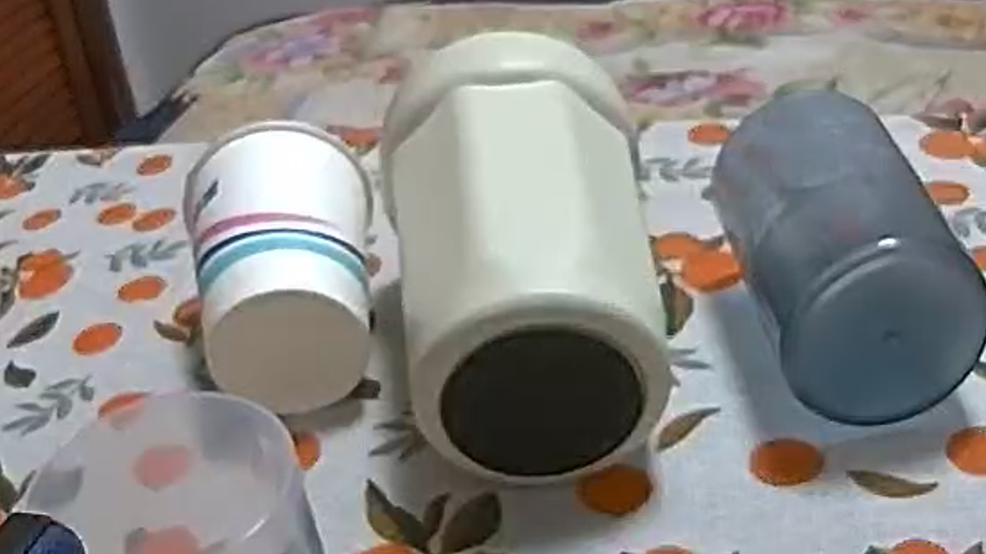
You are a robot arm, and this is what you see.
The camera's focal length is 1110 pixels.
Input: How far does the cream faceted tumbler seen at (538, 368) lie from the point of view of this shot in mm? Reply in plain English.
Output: Relative to the camera, the cream faceted tumbler seen at (538, 368) sits at a depth of 277 millimeters.
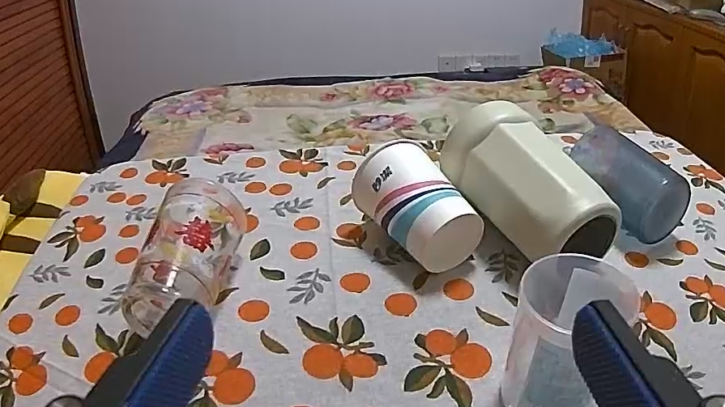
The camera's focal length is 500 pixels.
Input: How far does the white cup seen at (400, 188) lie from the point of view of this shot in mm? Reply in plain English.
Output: Relative to the camera, the white cup seen at (400, 188) sits at a depth of 344 millimeters.
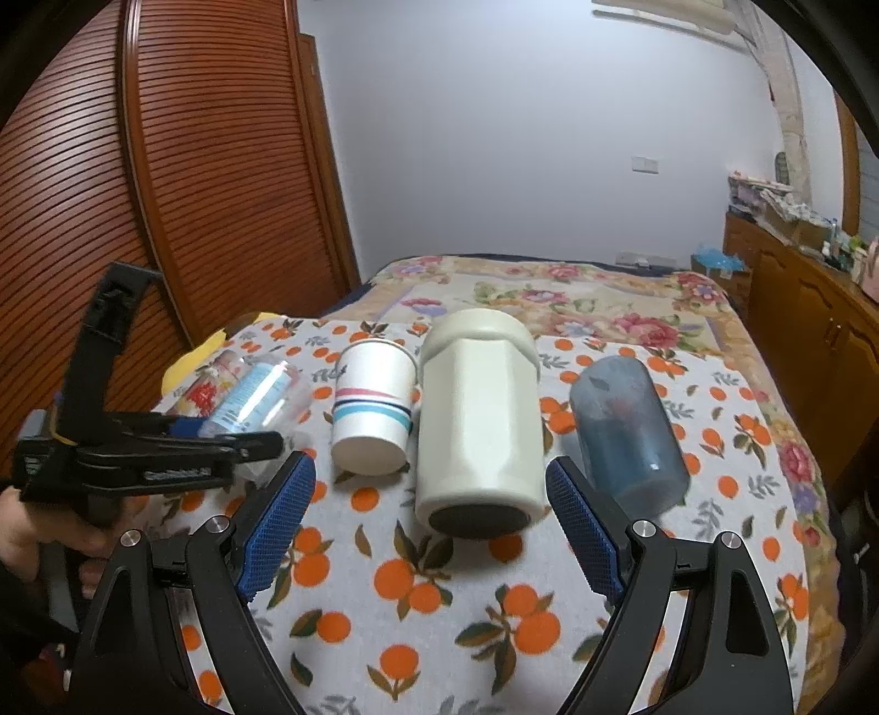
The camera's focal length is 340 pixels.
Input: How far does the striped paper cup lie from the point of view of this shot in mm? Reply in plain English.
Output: Relative to the camera, the striped paper cup sits at a depth of 242 millimeters.
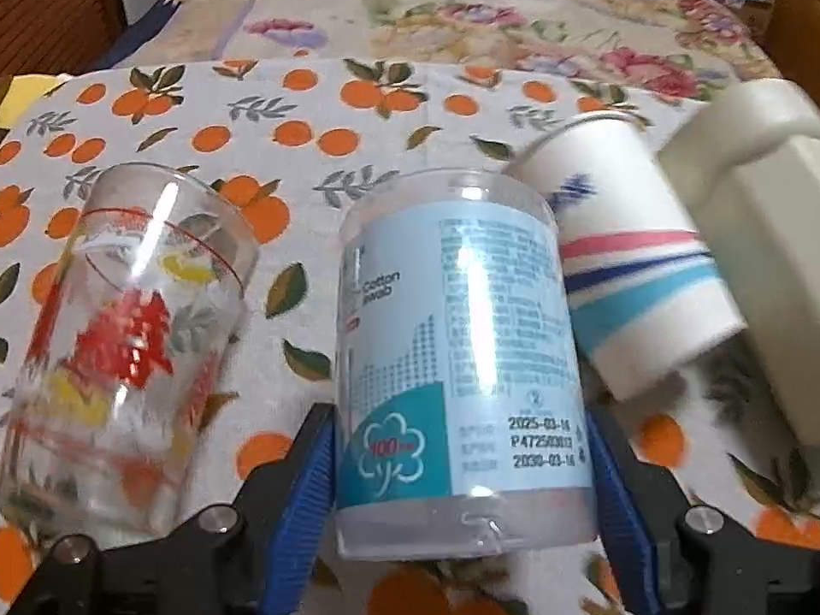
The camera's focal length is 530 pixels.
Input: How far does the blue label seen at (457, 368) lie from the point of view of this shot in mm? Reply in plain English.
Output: Relative to the camera, the blue label seen at (457, 368) sits at a depth of 92 millimeters.
